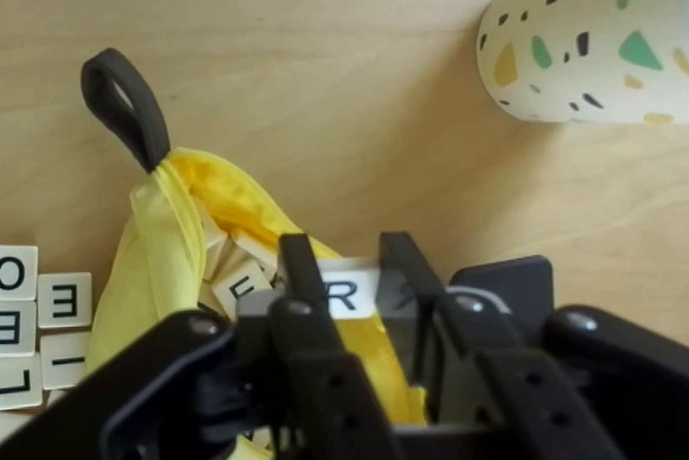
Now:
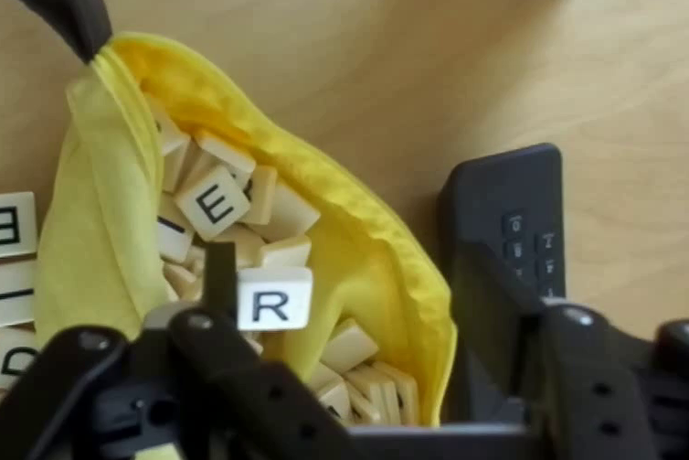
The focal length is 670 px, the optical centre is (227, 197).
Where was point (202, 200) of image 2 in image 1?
[234, 289]
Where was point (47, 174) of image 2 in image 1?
[105, 259]
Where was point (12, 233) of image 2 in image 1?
[70, 307]
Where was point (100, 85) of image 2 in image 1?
[158, 191]
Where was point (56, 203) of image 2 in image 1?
[112, 284]
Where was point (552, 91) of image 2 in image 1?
[547, 208]
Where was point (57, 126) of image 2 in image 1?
[115, 218]
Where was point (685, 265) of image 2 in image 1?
hidden
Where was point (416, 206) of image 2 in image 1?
hidden
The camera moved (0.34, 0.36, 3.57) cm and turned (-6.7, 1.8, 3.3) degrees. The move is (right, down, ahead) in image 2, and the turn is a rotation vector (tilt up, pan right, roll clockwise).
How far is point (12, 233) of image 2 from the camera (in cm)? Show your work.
Match in image 1: (70, 307)
Lens distortion: small
With the camera's turn undone = (70, 307) rotated by (6.7, -1.8, -3.3) degrees = (54, 238)
Parallax in x = 54 − 12 = 42 px
Pixels from centre = 54 − 227 = -173 px
Depth = (focal length × move right − pixels from centre × move ahead) / parallax = (670 × 0.34 − (-173) × 3.57) / 42 = (227.8 − (-617.61)) / 42 = 845.41 / 42 = 20.1 cm
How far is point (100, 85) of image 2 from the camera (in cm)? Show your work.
Match in image 1: (158, 191)
Lens distortion: small
With the camera's turn undone = (158, 191) rotated by (6.7, -1.8, -3.3) degrees = (134, 117)
Parallax in x = 134 − 100 = 34 px
Pixels from centre = 134 − 227 = -93 px
Depth = (focal length × move right − pixels from centre × move ahead) / parallax = (670 × 0.34 − (-93) × 3.57) / 34 = (227.8 − (-332.01)) / 34 = 559.81 / 34 = 16.5 cm
